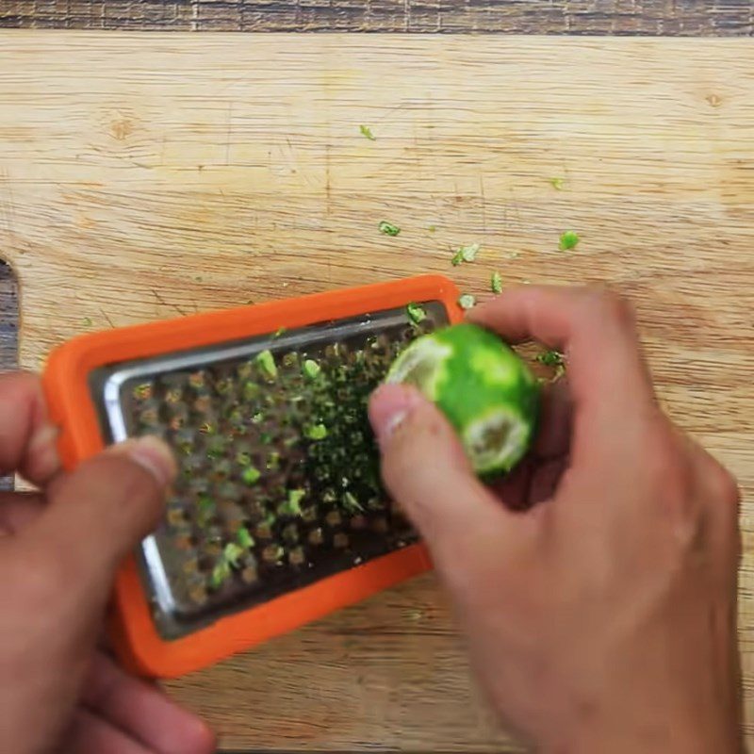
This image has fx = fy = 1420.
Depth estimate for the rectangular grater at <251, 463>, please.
16.7 inches
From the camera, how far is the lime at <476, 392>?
15.9 inches
